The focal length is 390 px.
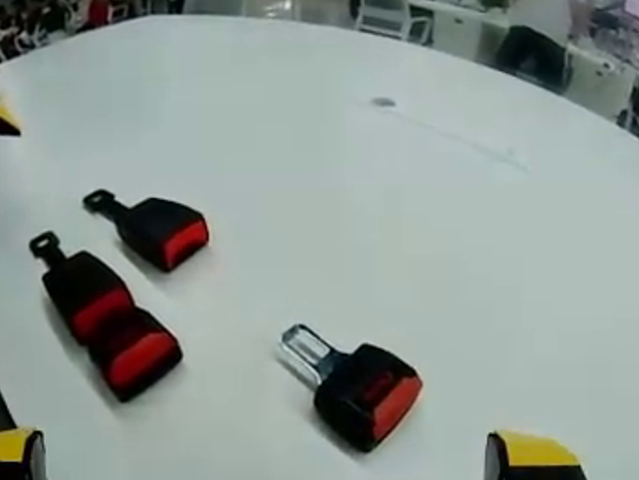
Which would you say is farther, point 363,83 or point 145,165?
point 363,83

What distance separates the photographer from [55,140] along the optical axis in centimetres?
50.5

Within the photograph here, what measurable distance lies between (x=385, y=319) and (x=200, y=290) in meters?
0.144

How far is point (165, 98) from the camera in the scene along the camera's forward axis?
24.90 inches

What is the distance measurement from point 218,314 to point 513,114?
0.817m

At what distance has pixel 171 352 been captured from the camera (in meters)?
0.220

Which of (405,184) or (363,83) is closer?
(405,184)

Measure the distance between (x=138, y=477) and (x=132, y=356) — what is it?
0.241 feet

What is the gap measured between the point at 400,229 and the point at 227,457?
265mm

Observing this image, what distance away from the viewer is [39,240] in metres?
0.308

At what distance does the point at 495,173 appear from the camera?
0.520 metres

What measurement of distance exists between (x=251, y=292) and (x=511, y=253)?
0.267 m

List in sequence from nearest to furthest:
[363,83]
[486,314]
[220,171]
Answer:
[486,314]
[220,171]
[363,83]

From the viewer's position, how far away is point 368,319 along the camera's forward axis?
0.285 meters

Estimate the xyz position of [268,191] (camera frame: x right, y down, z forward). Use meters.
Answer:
(-0.054, -0.052, 0.412)

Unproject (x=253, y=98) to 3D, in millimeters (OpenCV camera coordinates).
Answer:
(-109, -255, 653)

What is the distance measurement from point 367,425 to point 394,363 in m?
0.043

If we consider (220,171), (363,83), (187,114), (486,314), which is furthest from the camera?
(363,83)

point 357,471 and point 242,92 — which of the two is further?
point 242,92

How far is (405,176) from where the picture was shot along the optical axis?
18.49 inches

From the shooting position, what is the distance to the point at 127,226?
0.306 metres

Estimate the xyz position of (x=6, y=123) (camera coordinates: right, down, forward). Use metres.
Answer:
(-0.297, -0.126, 0.276)

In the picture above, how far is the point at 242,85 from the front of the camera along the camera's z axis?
70.2 centimetres
